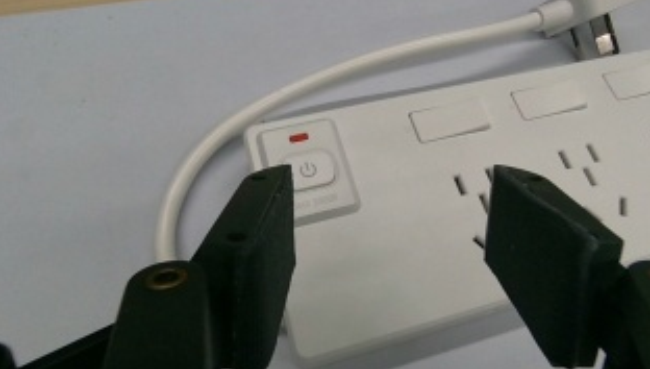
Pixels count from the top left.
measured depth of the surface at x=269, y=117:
199 millimeters
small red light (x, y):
x=298, y=138
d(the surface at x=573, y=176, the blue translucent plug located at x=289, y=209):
can't see any blue translucent plug
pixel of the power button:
x=307, y=169
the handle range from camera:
can't see any handle
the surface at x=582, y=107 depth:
173 millimeters
